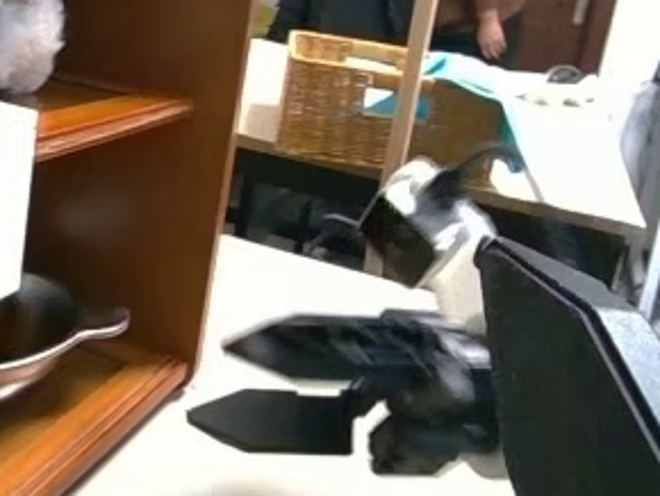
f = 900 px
**Between point (526, 463) and point (210, 185), which is further from where the shot was taken?**
Point (210, 185).

**Who is nearer to the camera, point (449, 369) or point (256, 474)?**
Point (449, 369).

**I'm trying to figure out if point (171, 35) or point (658, 362) is closer to the camera. Which?**
Point (658, 362).

**dist point (526, 463) to point (210, 185) in millimeters?**
390 mm.

**How far does point (565, 422) lie from the point of view of this shot in millimeters?**
96 mm.

**What's the straight distance from point (256, 474) over to point (171, 35) in millimeters?**
230 mm.

**Now find how far point (565, 422) is from point (658, 362). (Unit: millimeters)**
12 mm.

